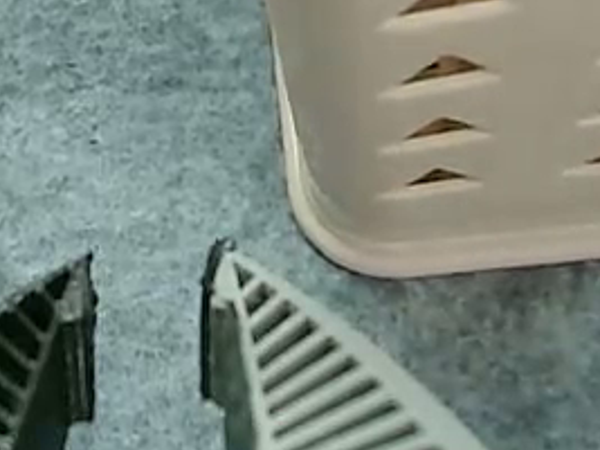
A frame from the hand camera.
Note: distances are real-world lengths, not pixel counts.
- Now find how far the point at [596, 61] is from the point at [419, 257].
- approximately 5.7 cm
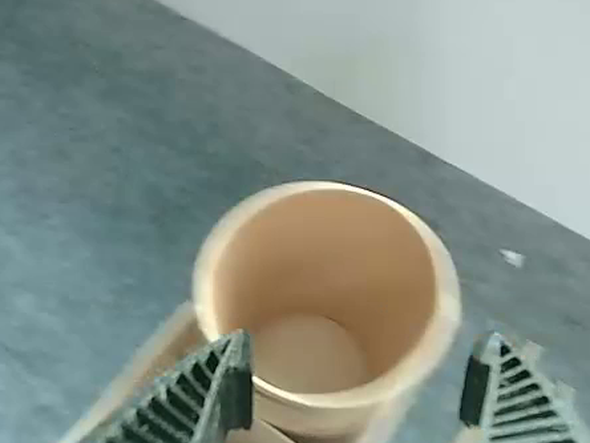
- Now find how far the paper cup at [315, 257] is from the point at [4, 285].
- approximately 24.7 cm
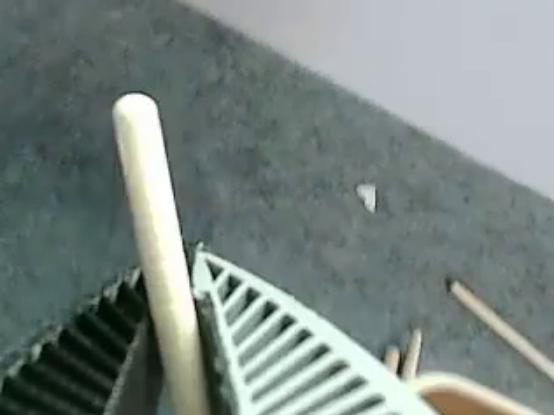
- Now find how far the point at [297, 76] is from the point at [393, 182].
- approximately 7.1 cm
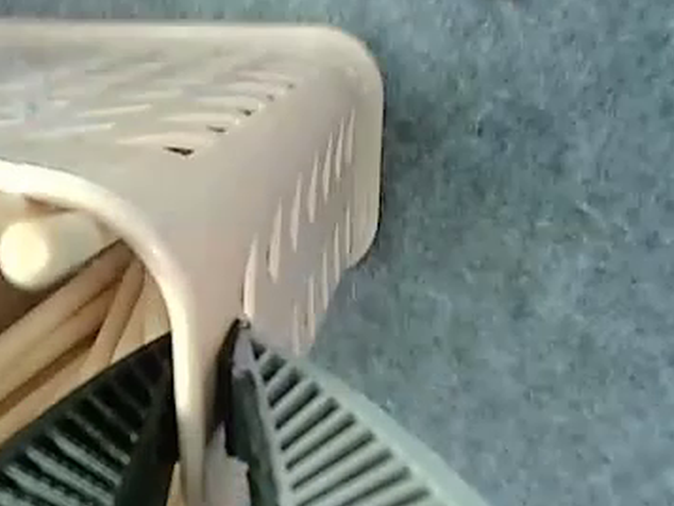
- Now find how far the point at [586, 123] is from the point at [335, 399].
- approximately 15.8 cm
